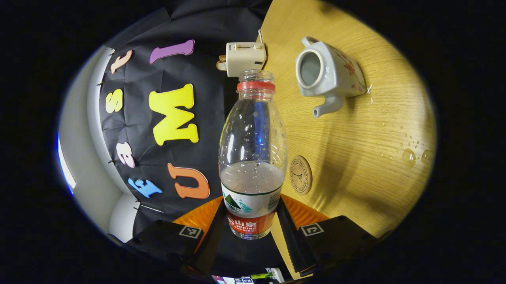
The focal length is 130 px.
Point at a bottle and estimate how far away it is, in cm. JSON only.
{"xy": [253, 151], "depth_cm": 8.6}
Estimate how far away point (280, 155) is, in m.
0.09
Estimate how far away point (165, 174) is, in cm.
63.5
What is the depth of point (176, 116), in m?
0.53
